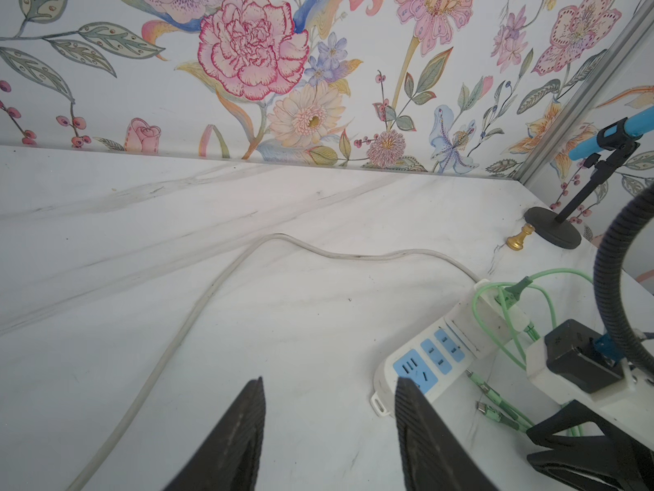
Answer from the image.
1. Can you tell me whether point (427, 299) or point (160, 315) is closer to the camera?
point (160, 315)
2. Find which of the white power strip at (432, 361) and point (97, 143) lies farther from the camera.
point (97, 143)
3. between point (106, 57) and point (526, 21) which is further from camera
point (526, 21)
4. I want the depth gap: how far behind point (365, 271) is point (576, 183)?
0.31 m
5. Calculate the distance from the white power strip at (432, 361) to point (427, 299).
0.10 m
